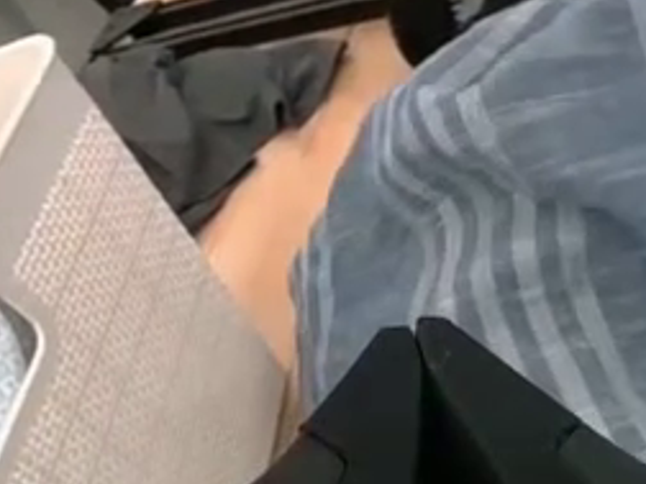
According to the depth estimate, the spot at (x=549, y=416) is 0.077 m from the camera.
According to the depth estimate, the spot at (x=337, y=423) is 0.076 m from the camera.
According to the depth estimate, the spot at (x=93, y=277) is 0.311 m from the camera.
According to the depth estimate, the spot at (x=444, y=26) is 0.549 m from the camera.
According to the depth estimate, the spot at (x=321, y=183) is 0.541 m from the camera.
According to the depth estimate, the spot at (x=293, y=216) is 0.531 m from the camera.
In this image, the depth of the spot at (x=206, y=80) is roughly 0.629 m.
